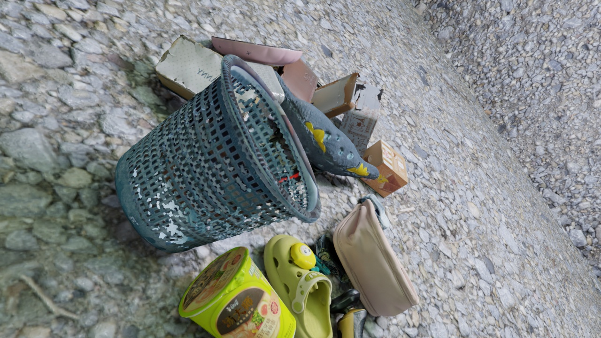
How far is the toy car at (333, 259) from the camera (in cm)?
78.3
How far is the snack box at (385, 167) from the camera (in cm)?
108.2
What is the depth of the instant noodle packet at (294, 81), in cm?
102.4
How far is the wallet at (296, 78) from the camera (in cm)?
98.1
